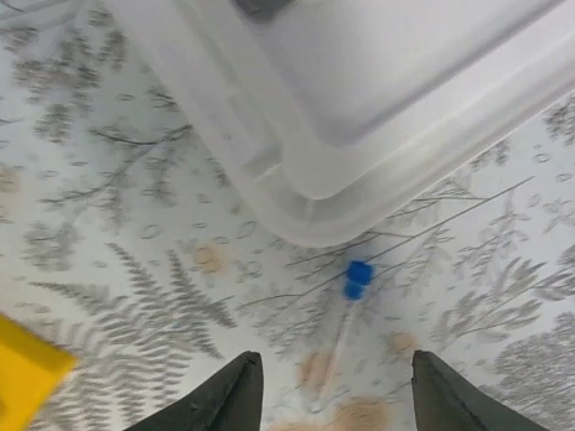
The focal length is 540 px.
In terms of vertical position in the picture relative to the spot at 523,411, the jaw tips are further up.
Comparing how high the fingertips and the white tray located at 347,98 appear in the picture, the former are lower.
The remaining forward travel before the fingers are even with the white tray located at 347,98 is 0.14 m.
